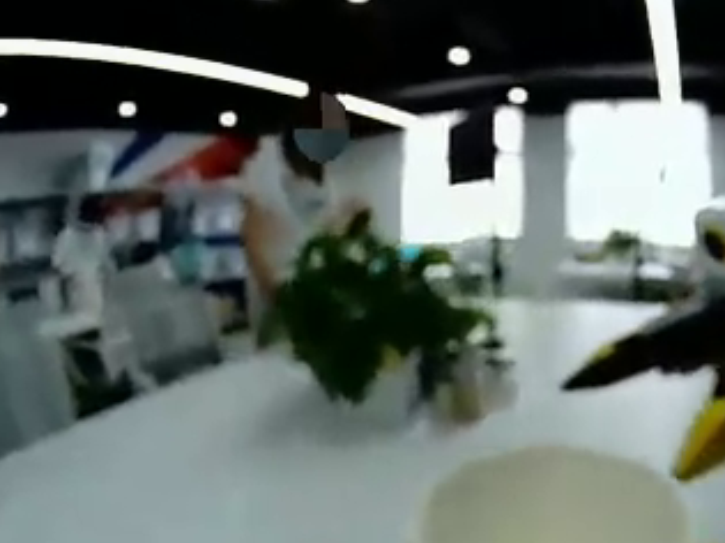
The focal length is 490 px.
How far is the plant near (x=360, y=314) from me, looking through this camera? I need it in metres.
0.707 metres from the camera.
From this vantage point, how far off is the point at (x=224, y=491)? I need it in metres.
Looks like 0.607 metres.
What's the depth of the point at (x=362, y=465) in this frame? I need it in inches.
Roughly 25.4 inches.
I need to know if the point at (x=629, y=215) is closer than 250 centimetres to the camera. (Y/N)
N
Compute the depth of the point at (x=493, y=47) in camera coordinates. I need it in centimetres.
Depth: 430.1 centimetres.
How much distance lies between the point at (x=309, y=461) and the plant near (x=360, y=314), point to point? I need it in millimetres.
The distance is about 226 millimetres.
